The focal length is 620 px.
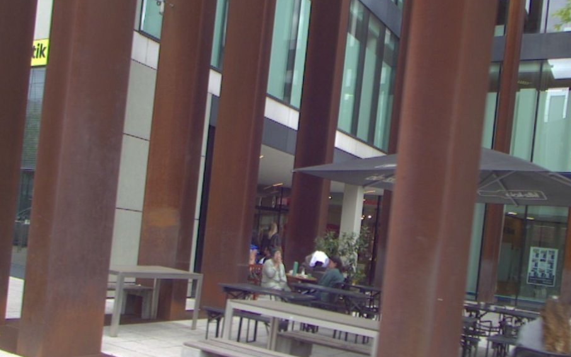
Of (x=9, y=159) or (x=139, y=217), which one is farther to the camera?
(x=139, y=217)

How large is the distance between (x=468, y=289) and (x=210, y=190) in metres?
6.82

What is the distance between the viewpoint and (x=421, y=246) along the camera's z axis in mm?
3934

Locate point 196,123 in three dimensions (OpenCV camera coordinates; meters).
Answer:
(-1.31, -0.78, 9.29)

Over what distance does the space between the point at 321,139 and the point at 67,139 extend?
779 cm

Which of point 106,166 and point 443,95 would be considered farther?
point 106,166

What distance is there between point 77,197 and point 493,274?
657 inches

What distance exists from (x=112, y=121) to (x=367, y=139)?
57.9 feet

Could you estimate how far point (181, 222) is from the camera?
9.05 meters

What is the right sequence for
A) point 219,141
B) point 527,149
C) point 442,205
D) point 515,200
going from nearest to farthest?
1. point 442,205
2. point 515,200
3. point 219,141
4. point 527,149

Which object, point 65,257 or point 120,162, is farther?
point 120,162

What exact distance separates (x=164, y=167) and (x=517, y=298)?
15862mm

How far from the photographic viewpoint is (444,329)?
3.95 meters

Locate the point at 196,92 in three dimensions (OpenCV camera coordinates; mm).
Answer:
(-1316, -1211, 9374)

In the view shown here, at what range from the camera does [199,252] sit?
12777mm

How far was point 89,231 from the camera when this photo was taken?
19.8 ft

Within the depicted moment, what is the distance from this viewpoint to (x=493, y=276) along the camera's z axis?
65.2 feet

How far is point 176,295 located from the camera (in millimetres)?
8984

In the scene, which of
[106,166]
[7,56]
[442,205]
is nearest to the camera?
[442,205]

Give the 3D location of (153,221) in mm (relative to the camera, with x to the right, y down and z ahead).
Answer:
(-1977, 621, 9273)

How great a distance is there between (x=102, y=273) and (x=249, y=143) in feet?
15.8

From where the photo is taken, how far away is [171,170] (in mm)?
9239

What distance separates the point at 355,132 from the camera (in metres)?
18.8
